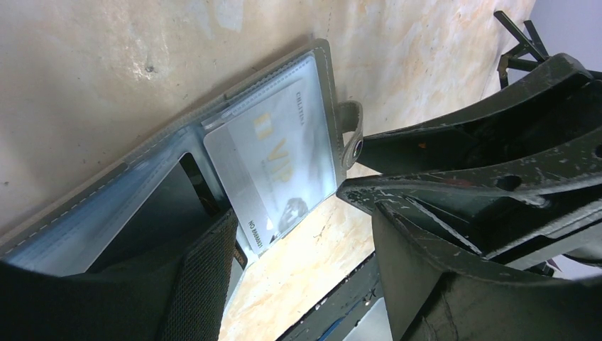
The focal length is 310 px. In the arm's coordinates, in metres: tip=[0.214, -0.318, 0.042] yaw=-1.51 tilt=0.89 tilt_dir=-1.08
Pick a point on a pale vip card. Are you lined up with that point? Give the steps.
Pale vip card: pixel (268, 148)
Going straight down, the gripper lands at: (278, 195)
Error right in the image ≈ -0.005 m
Error up in the image ≈ 0.029 m
Image right, in the arm's axes = (cos(yaw), sin(yaw)) = (cos(-1.51), sin(-1.51)) = (0.061, -0.998)
Image up, in the arm's axes = (-sin(yaw), cos(yaw)) = (0.998, 0.061)
Move = error right × image right + error up × image up = -0.005 × (0.061, -0.998) + 0.029 × (0.998, 0.061) = (0.029, 0.007) m
Target = tip + move = (0.214, -0.318) + (0.029, 0.007) = (0.243, -0.311) m
Distance to move = √(0.029² + 0.007²) = 0.030 m
Lined up (within 0.02 m)? 0.030 ≥ 0.02, so no
